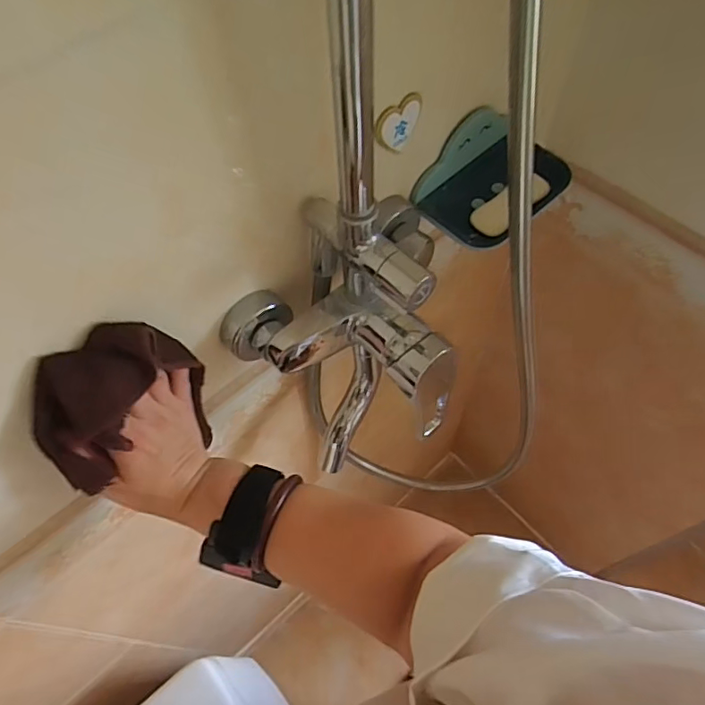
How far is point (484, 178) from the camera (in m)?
0.451
